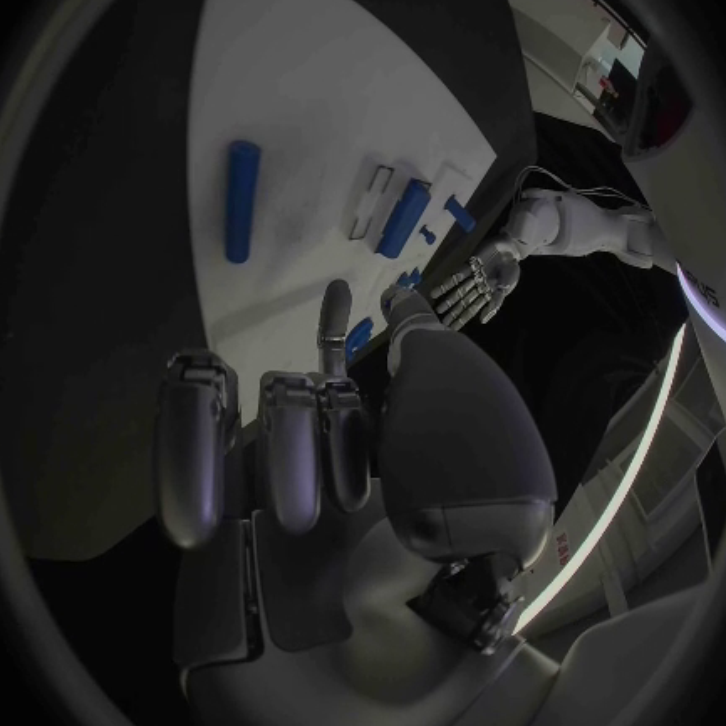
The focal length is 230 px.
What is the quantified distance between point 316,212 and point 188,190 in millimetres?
81

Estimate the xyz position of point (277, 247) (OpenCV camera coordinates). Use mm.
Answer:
(-56, -60, 133)

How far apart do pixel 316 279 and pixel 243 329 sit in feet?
0.229

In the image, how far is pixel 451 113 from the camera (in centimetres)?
13.4

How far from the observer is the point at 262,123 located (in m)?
0.071

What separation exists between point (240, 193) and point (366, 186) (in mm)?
97

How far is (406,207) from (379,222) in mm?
26

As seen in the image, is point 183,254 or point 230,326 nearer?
point 183,254

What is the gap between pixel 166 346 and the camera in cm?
11.7

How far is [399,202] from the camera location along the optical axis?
160 millimetres

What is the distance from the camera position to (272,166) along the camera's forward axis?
0.090 m

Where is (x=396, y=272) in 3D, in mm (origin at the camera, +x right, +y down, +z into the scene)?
(46, -99, 296)

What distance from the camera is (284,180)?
0.101 m

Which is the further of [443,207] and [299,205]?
[443,207]

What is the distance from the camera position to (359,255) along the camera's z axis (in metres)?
0.209

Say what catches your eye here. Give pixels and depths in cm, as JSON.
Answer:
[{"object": "rod", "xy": [242, 198], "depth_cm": 7.9}]

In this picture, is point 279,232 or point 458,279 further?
point 458,279

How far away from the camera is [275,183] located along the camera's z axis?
0.099m
